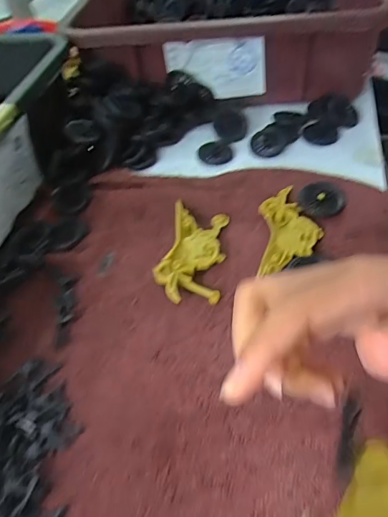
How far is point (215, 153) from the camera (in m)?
0.437
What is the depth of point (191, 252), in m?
0.327
